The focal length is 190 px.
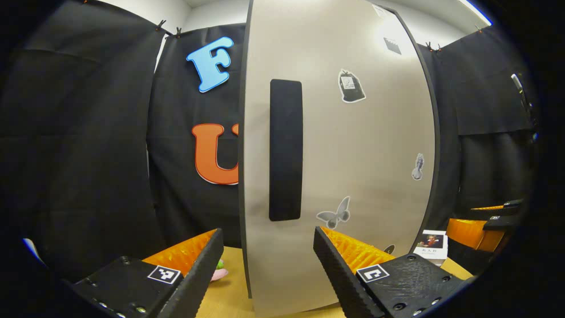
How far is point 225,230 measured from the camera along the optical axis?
0.745 m

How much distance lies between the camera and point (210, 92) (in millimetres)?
751

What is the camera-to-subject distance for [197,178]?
74.6 cm

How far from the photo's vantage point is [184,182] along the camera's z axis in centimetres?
74.3

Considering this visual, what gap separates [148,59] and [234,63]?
0.489 m

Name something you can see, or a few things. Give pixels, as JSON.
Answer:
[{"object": "cabinet door", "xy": [365, 171]}]

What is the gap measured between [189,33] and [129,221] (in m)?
1.206

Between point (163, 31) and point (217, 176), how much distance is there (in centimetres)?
102.7

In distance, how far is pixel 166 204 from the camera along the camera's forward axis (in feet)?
2.455

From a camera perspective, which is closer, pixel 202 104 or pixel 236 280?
pixel 236 280

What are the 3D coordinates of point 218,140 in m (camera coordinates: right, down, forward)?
(-0.270, -0.086, 0.737)

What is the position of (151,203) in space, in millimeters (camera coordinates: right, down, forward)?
(-645, 264, 714)

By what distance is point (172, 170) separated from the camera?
739 mm

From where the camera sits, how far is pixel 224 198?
2.423 feet

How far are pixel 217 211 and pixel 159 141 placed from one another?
468mm

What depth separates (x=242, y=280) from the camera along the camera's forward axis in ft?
1.628

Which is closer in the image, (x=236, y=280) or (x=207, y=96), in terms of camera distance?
(x=236, y=280)
